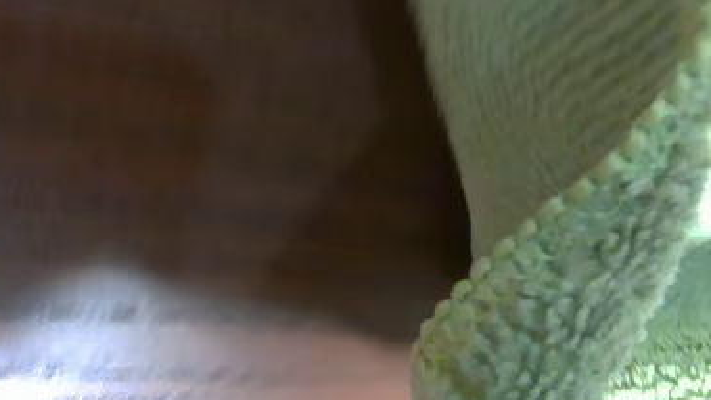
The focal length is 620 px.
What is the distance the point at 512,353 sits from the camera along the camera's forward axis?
0.071 m

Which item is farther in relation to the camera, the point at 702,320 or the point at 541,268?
the point at 702,320

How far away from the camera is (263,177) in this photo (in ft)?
0.270

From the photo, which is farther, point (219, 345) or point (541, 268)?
point (219, 345)

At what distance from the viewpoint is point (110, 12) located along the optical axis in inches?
2.65

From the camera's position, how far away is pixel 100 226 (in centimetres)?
7.9

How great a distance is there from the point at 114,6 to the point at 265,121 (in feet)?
0.067

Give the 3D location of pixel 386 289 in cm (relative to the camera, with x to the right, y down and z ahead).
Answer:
(0.5, 1.4, 9.9)

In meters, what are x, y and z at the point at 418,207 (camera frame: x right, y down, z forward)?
(0.010, 0.001, 0.093)

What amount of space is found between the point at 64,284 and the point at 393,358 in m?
0.053

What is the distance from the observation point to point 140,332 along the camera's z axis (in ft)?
0.289

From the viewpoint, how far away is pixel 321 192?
8.6cm

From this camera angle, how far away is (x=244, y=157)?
8.0cm

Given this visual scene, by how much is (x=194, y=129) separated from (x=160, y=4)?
0.048ft

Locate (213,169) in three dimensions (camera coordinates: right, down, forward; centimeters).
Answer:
(-1.7, -0.4, 8.0)

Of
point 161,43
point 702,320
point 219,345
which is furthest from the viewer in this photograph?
point 702,320

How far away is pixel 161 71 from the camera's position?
0.236ft

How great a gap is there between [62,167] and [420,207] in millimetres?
46

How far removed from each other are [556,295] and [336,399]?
0.052 metres

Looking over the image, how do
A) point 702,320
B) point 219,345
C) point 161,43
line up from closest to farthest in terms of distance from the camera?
point 161,43 → point 219,345 → point 702,320

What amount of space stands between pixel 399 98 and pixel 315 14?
1.6cm

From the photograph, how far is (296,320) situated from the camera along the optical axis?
9.6 cm

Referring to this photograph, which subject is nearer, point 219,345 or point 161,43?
point 161,43
